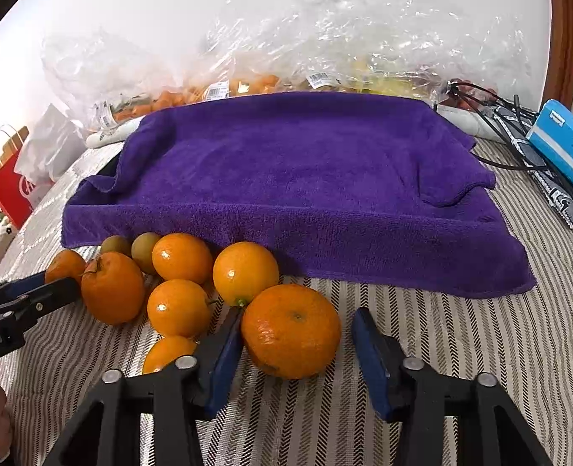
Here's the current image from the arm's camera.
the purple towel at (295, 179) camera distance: 20.1 cm
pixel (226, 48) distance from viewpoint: 33.2 cm
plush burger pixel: Can't see any plush burger
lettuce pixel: Not in this picture
